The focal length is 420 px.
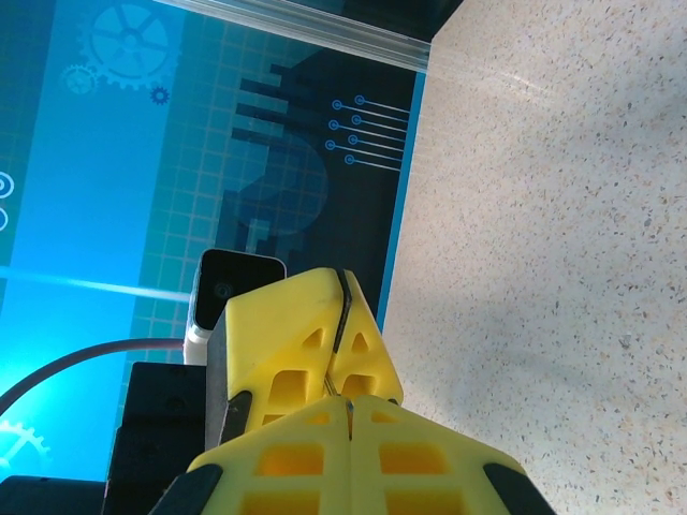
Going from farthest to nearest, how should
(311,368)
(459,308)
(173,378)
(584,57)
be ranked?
(459,308) > (584,57) > (173,378) > (311,368)

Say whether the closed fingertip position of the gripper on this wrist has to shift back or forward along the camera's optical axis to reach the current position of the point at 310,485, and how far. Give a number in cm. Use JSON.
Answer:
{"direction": "back", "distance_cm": 3.4}

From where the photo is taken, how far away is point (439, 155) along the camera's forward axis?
0.580 m

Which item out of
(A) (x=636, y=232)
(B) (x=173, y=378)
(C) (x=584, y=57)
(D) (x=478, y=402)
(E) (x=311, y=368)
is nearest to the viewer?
(E) (x=311, y=368)

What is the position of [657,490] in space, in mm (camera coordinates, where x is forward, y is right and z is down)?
(214, 160, 118)

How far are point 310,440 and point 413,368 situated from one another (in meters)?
0.492

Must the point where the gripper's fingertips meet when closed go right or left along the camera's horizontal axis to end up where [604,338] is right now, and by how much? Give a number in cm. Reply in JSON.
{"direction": "right", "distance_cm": 16.2}

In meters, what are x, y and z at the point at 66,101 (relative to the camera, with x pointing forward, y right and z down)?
(0.661, -0.444, -0.255)

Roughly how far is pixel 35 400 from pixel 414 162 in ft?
2.339

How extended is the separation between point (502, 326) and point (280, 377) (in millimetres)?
303

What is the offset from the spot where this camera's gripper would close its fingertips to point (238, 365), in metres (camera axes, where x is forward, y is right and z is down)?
(0.011, -0.028, -0.009)

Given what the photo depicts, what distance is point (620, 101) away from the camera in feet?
0.922

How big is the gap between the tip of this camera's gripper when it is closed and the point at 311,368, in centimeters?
1.9

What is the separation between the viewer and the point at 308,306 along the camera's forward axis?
106mm

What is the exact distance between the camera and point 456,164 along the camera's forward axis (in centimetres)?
52.3

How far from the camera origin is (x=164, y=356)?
27.38 inches

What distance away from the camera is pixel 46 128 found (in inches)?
25.78

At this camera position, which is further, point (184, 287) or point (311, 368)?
point (184, 287)

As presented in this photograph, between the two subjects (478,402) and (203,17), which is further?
(203,17)

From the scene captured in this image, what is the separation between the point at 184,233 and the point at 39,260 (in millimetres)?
222

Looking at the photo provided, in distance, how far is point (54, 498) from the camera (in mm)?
175

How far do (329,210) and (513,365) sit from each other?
1.573ft

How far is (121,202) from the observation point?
2.237ft

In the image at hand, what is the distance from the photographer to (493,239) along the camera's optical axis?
40.9 cm

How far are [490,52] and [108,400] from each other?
757 mm

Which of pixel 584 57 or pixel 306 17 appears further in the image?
pixel 306 17

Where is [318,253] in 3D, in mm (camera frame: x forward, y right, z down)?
(755, -48, -14)
